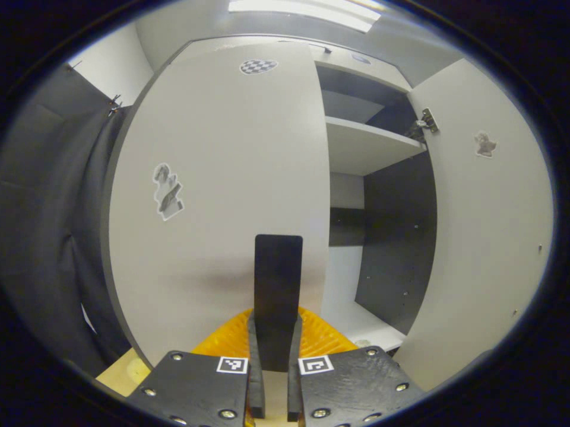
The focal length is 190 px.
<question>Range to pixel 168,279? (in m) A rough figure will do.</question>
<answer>0.16</answer>
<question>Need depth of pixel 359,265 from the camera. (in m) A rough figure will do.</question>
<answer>0.47</answer>
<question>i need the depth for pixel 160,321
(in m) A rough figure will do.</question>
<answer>0.15</answer>
